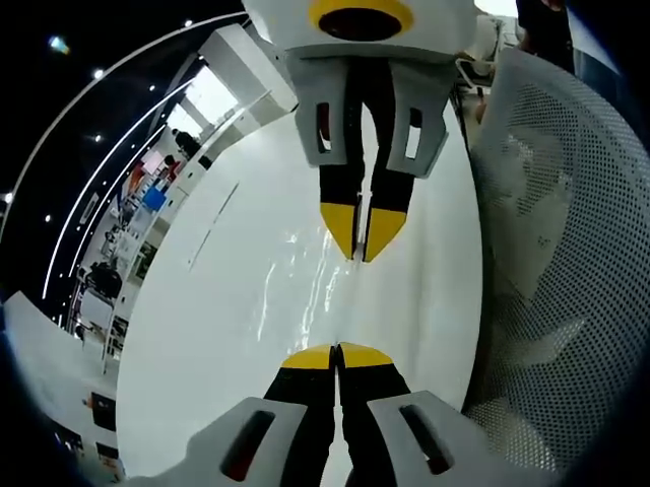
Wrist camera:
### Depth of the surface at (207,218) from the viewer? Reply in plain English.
The surface at (207,218) lies at roughly 56.6cm from the camera.

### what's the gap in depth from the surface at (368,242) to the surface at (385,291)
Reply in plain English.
The surface at (385,291) is farther from the camera than the surface at (368,242) by 5.8cm.

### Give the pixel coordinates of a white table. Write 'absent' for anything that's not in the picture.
(203,335)

